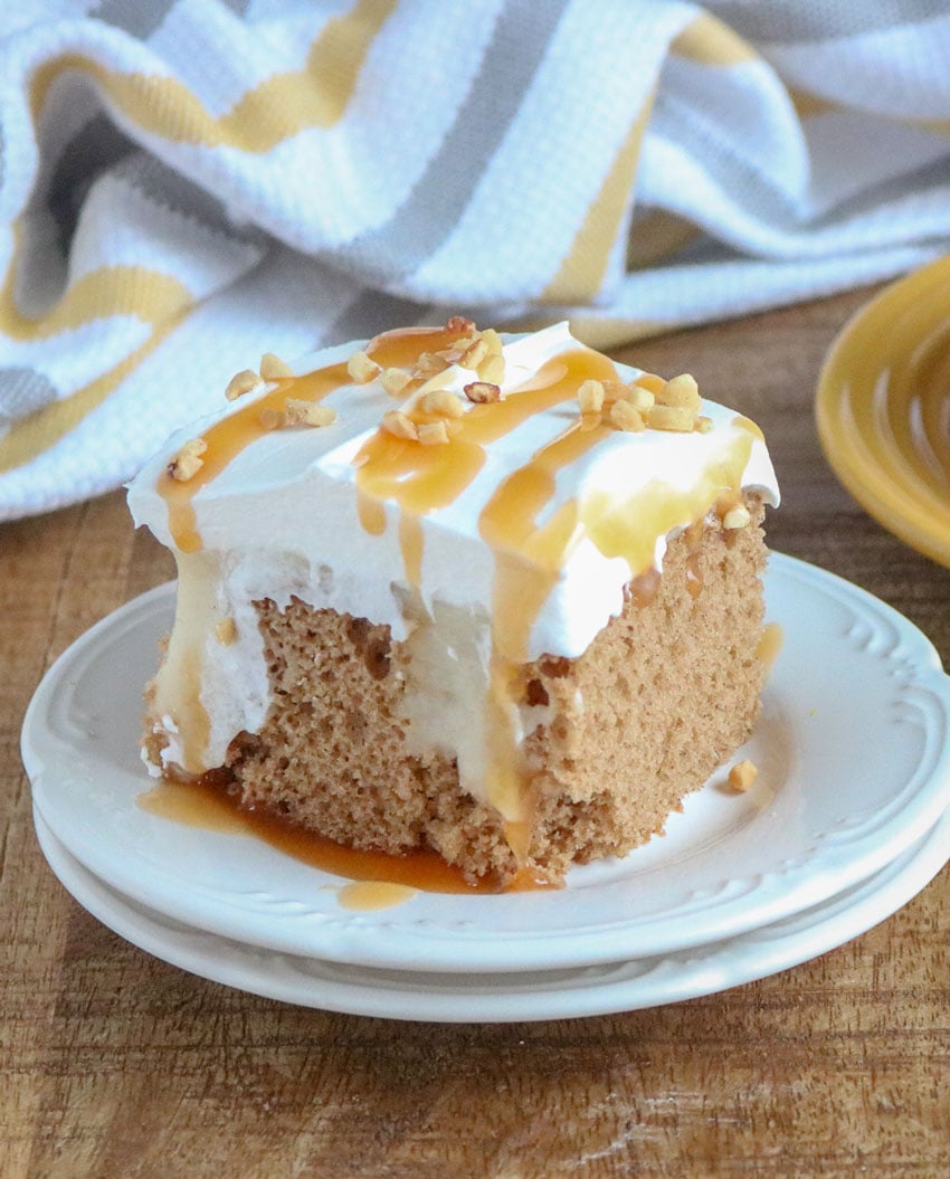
**Question:** How far away does the white whipped cream topping located at (364, 574) sit from the point where this was shot?
**Answer:** About 0.397m from the camera.

**Question:** How far away does the apple spice poke cake located at (458, 596) sit from the point where this was shot?
**Answer:** About 0.387m from the camera.

**Question:** Determine whether the white whipped cream topping located at (364, 574) is wider than 0.04m. Write 1 for yes and 0 for no.
**Answer:** 1

